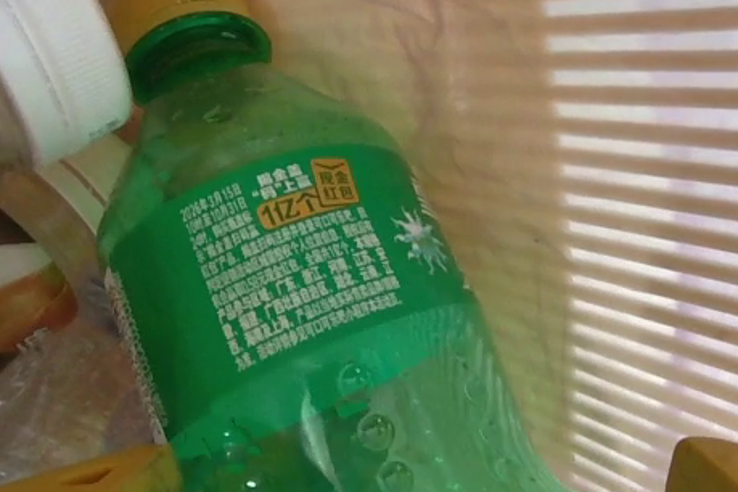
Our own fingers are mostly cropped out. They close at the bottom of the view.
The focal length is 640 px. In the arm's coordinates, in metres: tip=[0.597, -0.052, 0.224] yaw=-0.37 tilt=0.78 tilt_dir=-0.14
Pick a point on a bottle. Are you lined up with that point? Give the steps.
Bottle: pixel (365, 478)
Where the gripper would land if lowered straight down: (424, 472)
Gap right in the picture ≈ -0.010 m
Gap up in the picture ≈ 0.004 m
Picture right, in the arm's axes = (cos(yaw), sin(yaw)) = (cos(-0.37), sin(-0.37)) = (0.932, -0.362)
Picture up, in the arm's axes = (-sin(yaw), cos(yaw)) = (0.362, 0.932)
Move = gap right · picture right + gap up · picture up = -0.010 · (0.932, -0.362) + 0.004 · (0.362, 0.932) = (-0.008, 0.007) m
Target = tip + move = (0.597, -0.052) + (-0.008, 0.007) = (0.589, -0.045) m
Distance to move = √((-0.008)² + 0.007²) = 0.011 m
Lined up (within 0.02 m)? 0.011 < 0.02, so yes
